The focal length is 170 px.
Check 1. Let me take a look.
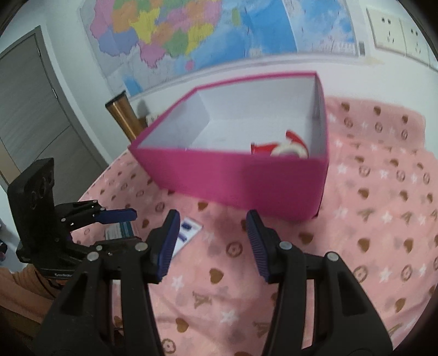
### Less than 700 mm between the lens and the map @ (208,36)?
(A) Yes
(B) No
(A)

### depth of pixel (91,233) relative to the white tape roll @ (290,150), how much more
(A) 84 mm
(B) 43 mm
(A)

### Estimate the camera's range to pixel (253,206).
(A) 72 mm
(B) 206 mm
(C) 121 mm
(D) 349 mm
(B)

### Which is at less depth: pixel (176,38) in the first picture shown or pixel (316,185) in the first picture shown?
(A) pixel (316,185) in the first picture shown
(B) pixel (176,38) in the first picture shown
(A)

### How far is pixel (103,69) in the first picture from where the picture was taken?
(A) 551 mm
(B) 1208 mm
(A)

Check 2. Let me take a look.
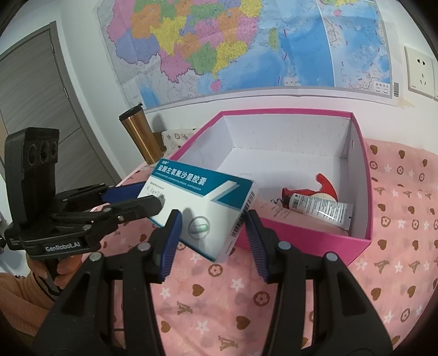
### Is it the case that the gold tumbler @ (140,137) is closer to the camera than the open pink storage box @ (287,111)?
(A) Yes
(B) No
(B)

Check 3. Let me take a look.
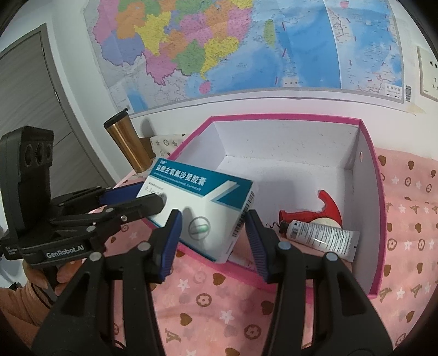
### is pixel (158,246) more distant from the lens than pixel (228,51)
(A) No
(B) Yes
(A)

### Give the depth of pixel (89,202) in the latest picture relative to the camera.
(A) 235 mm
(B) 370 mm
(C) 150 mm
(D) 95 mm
(C)

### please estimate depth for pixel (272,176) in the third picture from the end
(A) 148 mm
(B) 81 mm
(A)

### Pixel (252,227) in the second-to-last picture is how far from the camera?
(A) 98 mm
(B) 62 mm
(A)

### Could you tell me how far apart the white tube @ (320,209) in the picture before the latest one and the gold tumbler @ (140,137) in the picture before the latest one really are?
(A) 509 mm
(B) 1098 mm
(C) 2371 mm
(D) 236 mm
(A)

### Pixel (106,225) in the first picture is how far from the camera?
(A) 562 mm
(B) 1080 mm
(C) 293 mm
(C)

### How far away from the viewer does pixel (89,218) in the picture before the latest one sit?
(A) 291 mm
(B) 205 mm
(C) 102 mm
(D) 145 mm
(C)

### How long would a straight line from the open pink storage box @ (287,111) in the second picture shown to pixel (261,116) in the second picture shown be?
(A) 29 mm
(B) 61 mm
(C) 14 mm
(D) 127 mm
(B)

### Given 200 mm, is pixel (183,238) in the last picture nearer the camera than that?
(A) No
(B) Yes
(B)

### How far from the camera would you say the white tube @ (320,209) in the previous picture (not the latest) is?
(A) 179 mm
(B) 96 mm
(A)

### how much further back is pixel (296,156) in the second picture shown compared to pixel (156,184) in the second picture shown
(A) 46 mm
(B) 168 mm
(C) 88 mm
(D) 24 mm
(B)

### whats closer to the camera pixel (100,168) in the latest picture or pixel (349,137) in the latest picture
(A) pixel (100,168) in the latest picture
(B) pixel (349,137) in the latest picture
(B)

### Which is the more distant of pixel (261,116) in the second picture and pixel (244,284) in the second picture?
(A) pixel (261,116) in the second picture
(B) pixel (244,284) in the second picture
(A)

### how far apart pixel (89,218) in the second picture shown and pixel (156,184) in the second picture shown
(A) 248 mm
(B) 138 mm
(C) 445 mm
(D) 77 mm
(D)

